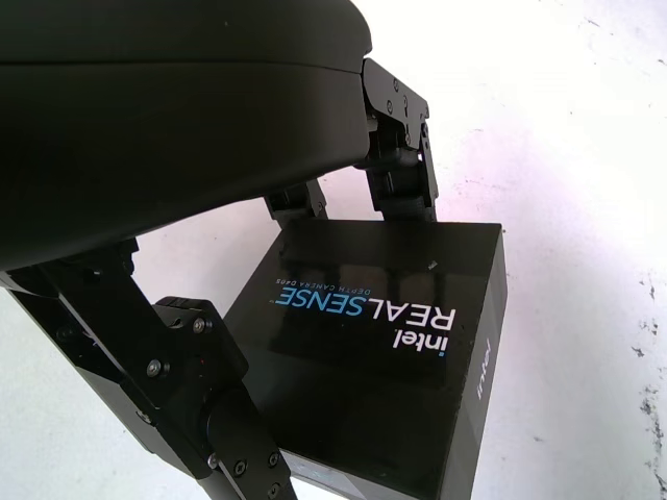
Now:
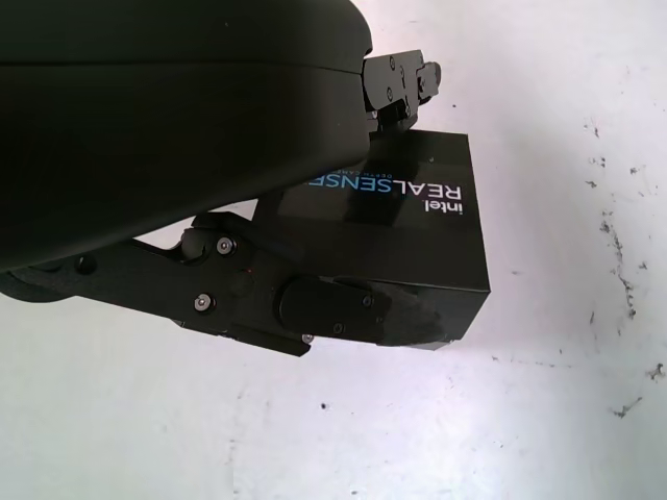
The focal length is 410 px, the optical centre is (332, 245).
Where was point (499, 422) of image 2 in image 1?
out of view
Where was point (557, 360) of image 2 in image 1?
out of view
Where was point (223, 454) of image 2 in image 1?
out of view
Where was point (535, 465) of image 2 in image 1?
out of view
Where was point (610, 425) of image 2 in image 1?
out of view
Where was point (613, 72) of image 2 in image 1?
out of view
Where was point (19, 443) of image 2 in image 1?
out of view
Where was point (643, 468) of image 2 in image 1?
out of view
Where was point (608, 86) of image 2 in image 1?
out of view
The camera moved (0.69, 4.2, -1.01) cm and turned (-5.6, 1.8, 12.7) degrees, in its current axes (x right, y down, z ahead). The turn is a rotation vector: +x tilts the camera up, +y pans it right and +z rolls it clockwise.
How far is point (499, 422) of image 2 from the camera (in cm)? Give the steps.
In image 1: out of view, so can't triangulate
Depth ~ 20.4 cm
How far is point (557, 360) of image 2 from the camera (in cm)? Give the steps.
In image 1: out of view, so can't triangulate
Depth ~ 21.3 cm
